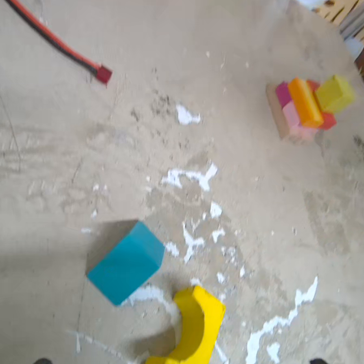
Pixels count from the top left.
Comparing how far the yellow arch seen at [190, 339] and the tower seen at [307, 106] are from the camera, the nearer is the yellow arch.
Width-wise, the tower seen at [307, 106] comes in at 2.4 inches.
